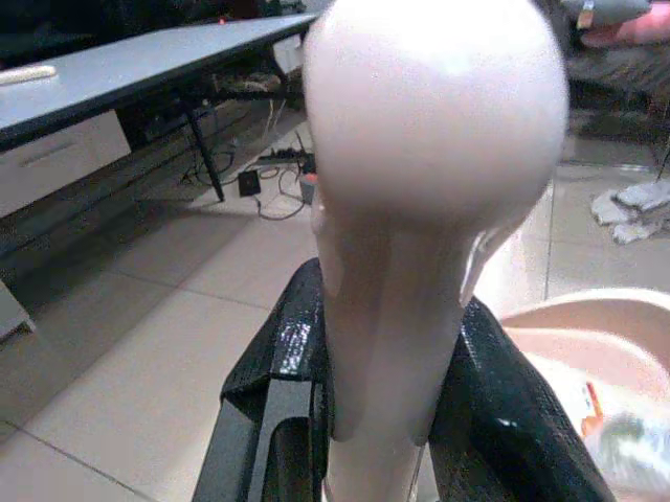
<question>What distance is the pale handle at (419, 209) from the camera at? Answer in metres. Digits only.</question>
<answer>0.060</answer>
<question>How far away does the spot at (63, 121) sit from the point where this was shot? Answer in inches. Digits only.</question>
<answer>25.5</answer>
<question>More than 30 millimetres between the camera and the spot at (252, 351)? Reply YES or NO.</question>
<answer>YES</answer>
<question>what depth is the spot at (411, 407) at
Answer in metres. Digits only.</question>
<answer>0.067</answer>
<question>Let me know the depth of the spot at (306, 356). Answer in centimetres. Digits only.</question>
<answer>6.2</answer>
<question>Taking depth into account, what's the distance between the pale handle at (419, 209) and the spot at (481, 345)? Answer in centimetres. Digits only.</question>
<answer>2.4</answer>
